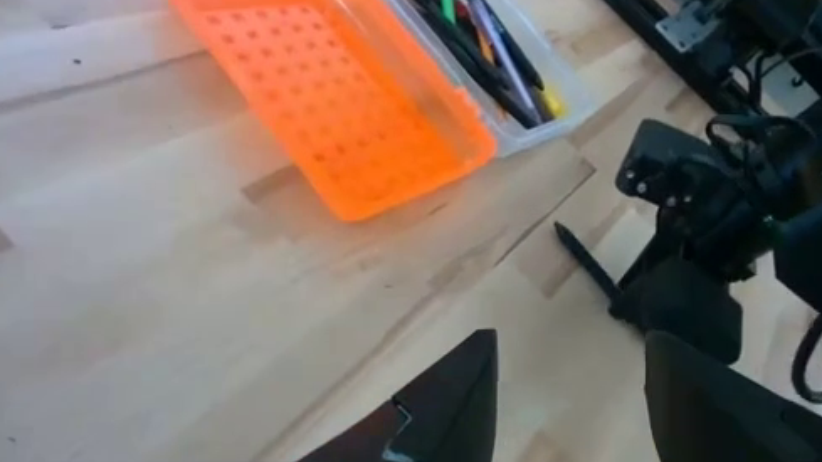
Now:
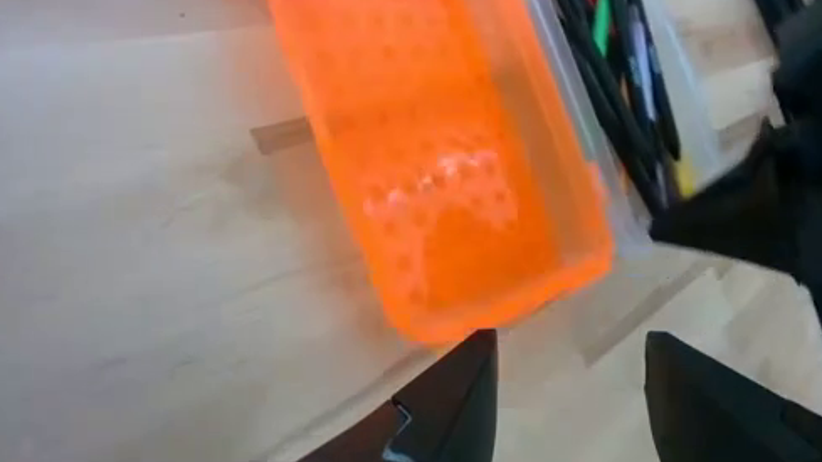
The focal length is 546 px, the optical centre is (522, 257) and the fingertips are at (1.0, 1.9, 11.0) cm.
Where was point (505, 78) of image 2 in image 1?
[379, 52]
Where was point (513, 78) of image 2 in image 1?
[385, 50]
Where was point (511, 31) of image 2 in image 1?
[375, 18]
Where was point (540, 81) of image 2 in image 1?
[406, 46]
